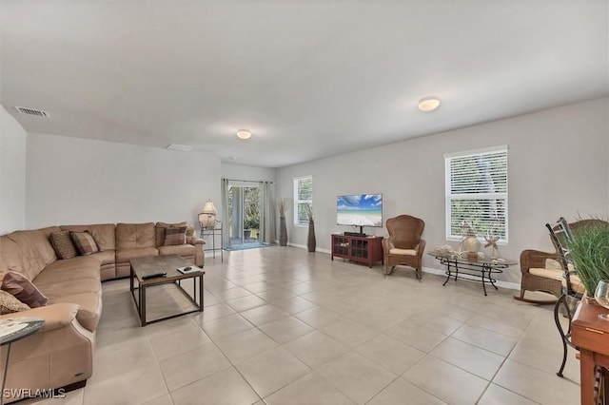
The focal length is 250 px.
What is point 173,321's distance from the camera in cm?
270

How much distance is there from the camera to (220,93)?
9.60ft

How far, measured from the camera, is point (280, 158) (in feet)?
22.3

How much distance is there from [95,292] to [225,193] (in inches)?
203

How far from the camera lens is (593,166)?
10.3ft

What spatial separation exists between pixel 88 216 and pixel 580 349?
6.58 m

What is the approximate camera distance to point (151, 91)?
2.88 metres

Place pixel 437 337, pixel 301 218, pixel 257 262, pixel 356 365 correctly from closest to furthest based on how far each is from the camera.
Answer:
pixel 356 365
pixel 437 337
pixel 257 262
pixel 301 218

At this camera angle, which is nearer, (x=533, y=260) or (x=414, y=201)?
(x=533, y=260)

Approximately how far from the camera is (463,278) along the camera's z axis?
4.22m

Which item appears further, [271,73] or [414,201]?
[414,201]

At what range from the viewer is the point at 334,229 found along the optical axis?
6574 mm

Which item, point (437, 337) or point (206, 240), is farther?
point (206, 240)

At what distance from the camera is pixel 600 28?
6.13 feet

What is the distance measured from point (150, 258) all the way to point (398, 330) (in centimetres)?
344

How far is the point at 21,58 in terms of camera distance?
2.21 metres

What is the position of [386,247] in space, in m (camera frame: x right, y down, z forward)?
(1.45, 0.80, 4.50)

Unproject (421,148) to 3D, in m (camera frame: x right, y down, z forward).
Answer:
(2.18, -1.01, 4.77)

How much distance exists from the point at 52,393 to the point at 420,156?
536 centimetres

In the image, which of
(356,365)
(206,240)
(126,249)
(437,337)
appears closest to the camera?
(356,365)

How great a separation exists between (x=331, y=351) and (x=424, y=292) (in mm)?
2100

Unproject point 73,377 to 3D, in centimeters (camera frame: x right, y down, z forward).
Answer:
(-154, 117, 170)

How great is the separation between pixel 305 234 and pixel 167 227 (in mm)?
3735
